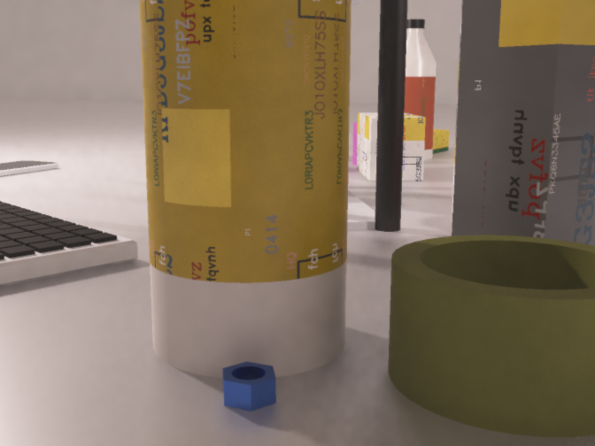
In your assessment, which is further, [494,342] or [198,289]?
[198,289]

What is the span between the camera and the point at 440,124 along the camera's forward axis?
78.22 inches

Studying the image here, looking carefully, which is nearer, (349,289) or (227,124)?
(227,124)

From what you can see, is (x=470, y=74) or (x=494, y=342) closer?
(x=494, y=342)

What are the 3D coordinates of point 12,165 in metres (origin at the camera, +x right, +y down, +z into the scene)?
(-0.385, -0.079, 0.944)

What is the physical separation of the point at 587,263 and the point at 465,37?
0.127 metres

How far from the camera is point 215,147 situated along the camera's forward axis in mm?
266

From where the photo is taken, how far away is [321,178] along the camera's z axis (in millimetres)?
280

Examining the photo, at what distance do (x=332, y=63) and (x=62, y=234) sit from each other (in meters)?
0.267

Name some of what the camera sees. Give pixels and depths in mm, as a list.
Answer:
- nut (249,389): 253 mm

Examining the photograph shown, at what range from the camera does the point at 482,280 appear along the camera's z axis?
31.8 cm

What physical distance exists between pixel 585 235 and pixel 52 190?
594mm

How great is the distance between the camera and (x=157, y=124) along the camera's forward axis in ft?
0.915

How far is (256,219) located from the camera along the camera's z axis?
271 millimetres

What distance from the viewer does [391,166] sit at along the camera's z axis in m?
0.554

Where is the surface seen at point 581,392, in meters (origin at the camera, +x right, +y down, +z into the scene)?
(0.094, 0.056, 0.237)

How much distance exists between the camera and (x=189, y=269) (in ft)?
0.917

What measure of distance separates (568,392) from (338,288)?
101 millimetres
